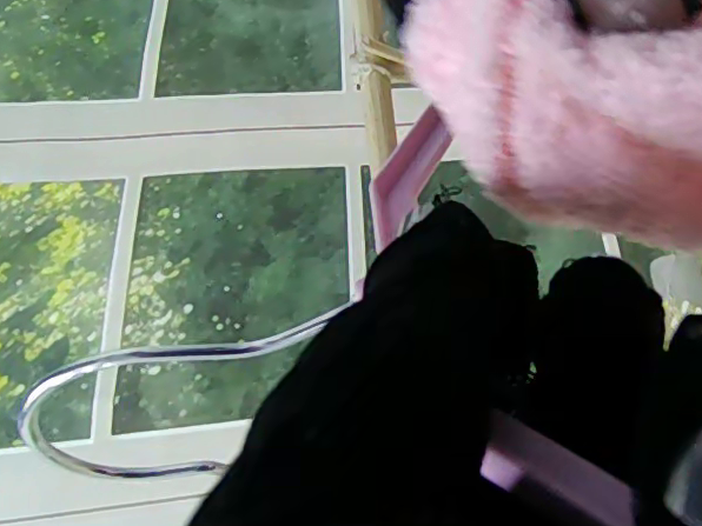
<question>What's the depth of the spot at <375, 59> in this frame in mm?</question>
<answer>336</answer>
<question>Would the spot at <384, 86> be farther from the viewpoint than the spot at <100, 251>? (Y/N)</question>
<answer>N</answer>
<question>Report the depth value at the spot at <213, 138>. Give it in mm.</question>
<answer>615</answer>
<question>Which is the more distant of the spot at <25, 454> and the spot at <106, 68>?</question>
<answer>spot at <106, 68></answer>
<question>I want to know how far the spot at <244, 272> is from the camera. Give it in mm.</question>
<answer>564</answer>
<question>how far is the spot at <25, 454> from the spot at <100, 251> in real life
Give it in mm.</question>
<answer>163</answer>
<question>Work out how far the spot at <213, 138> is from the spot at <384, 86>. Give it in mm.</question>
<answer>309</answer>
